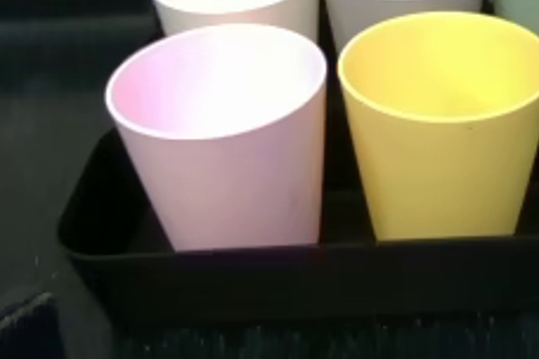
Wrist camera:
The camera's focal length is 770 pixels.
A grasp on the pink cup requires a jaw opening of about 67 mm.
The distance from the black tray @ [426, 265] to the pink cup @ [218, 135] is 84 mm.
